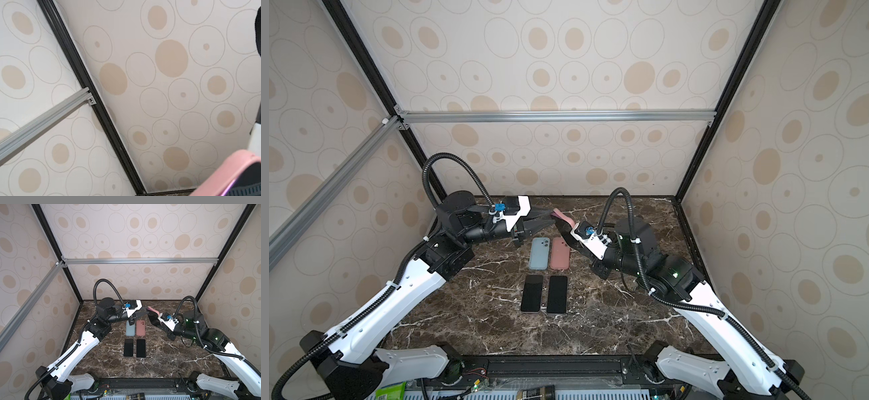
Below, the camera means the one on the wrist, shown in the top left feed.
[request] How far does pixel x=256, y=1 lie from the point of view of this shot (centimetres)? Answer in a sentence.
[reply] Relative to the camera, pixel x=256, y=1 sits at a depth of 54.4 centimeters.
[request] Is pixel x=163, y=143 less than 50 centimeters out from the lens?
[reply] No
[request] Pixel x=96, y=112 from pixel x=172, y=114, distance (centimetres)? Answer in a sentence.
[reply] The 3D distance between pixel x=96, y=112 and pixel x=172, y=114 comes to 28.3 centimeters.
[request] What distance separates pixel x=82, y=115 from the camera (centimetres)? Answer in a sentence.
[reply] Pixel x=82, y=115 has a depth from the camera of 82.1 centimeters.
